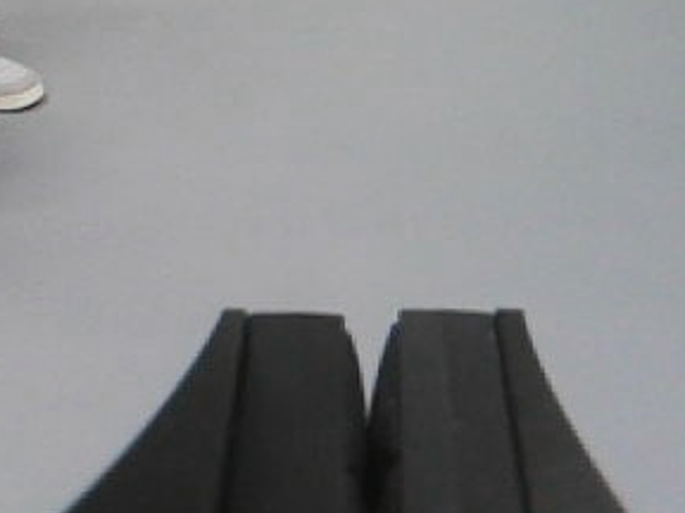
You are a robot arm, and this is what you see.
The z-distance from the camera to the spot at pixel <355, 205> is 1.67 meters.
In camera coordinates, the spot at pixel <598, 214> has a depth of 1.62 meters.
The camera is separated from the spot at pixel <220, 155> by 1.79 meters.
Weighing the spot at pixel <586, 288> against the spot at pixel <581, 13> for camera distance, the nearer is the spot at pixel <586, 288>.
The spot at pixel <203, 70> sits 2.00 meters from the camera.
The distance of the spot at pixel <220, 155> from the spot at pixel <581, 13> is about 0.75 meters.
